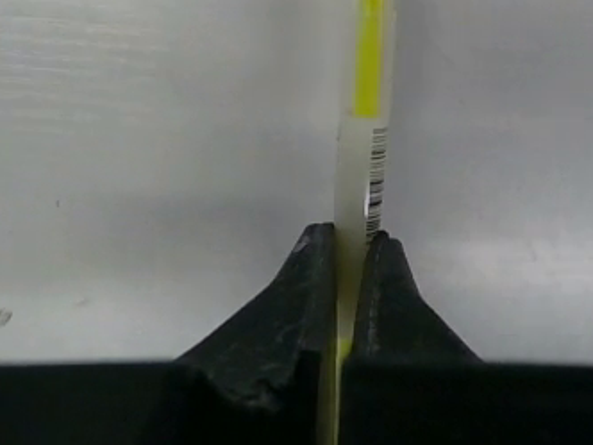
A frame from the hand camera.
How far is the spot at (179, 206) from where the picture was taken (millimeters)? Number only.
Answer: 179
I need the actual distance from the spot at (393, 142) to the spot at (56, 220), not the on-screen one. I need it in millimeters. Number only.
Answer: 85
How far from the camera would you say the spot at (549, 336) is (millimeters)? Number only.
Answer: 202
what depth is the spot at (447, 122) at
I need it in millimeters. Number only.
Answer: 180
